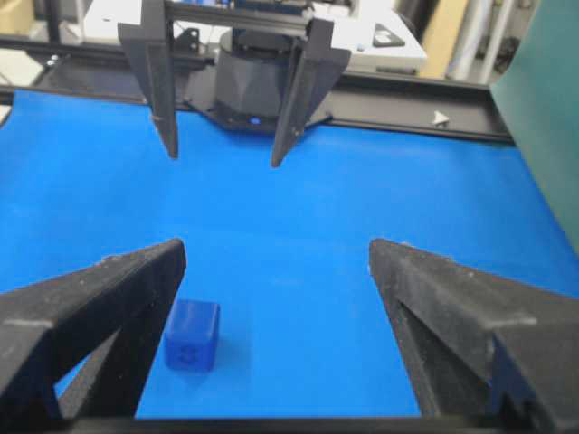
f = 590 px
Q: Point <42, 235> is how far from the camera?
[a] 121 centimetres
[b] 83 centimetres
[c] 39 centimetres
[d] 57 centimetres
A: d
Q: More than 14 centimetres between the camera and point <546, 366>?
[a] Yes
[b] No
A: b
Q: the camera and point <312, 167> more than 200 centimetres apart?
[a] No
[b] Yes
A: a
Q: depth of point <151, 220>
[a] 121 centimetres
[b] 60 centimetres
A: b
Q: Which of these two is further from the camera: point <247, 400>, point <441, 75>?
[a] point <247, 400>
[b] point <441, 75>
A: b
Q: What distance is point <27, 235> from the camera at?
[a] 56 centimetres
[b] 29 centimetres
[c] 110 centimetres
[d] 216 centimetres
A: a
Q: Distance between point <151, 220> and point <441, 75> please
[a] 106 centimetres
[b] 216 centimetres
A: b
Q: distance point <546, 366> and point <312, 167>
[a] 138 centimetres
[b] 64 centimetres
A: b
